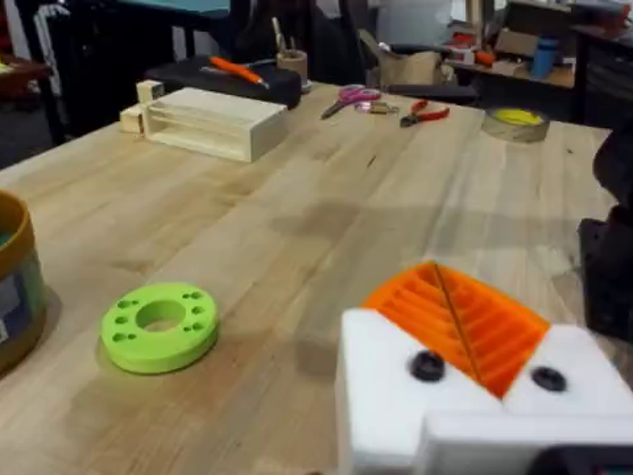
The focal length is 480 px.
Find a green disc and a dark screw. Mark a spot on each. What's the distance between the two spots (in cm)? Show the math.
Green disc: at (160, 321), depth ≈ 39.5 cm
Dark screw: at (426, 363), depth ≈ 11.5 cm
Difference across the image ≈ 16.1 cm
Depth difference = 39.5 - 11.5 = 28.0 cm
Distance = √(difference across the image² + depth difference²) = √(16.1² + 28.0²) = 32.3 cm
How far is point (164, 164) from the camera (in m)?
0.655
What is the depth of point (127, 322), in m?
0.371
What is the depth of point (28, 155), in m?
2.674
